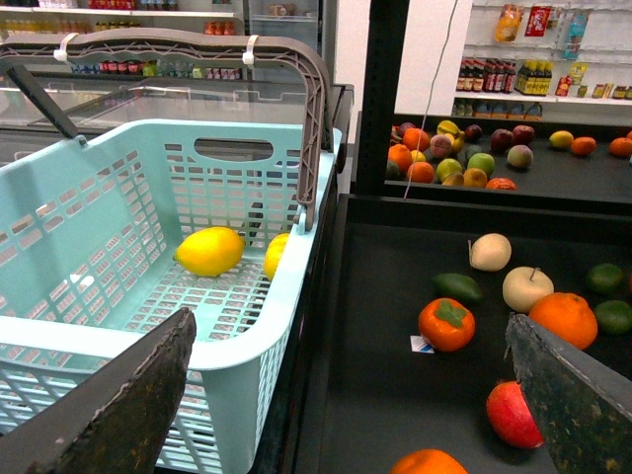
Which is farther out, the pale teal slatted plastic basket seen at (293, 294) or pixel (115, 323)? Reply in plain English.
Of the pair the pale teal slatted plastic basket seen at (293, 294) and pixel (115, 323), the one farther out is pixel (115, 323).
does pixel (437, 196) sit closer to the lens than pixel (446, 308) does
No.
From the camera, how far is pixel (185, 219)? No need to be exact. Reply in plain English.
The distance from the camera to pixel (185, 219) is 567 mm.
